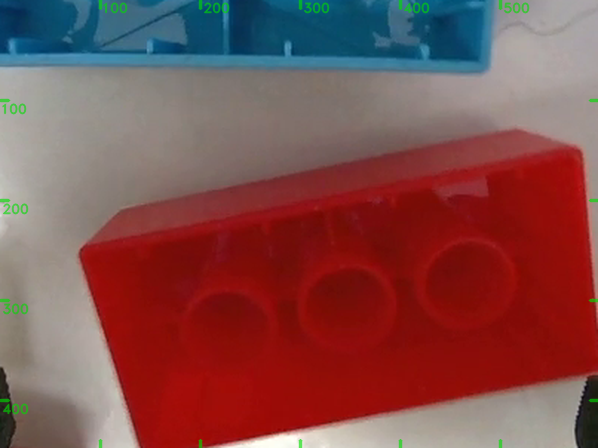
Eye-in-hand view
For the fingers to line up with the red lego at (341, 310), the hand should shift 0.006 m to the right.
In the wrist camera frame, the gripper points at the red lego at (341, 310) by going up.
